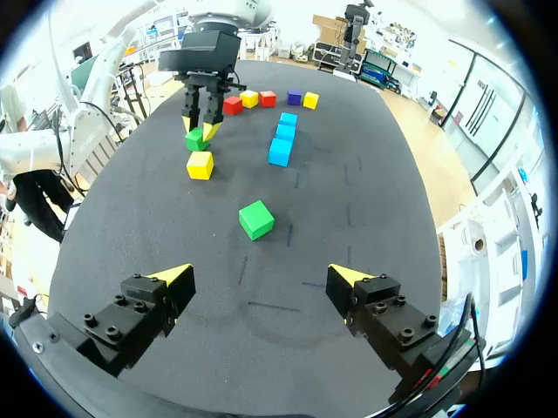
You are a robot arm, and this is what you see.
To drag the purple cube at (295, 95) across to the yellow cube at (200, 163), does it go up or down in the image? down
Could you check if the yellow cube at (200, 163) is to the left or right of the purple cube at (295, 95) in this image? left
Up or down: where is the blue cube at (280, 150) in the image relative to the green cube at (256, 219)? up
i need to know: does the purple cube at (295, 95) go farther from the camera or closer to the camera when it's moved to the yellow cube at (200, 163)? closer
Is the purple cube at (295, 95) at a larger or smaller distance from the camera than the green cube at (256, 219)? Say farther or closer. farther
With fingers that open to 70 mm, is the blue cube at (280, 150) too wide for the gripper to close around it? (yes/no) no
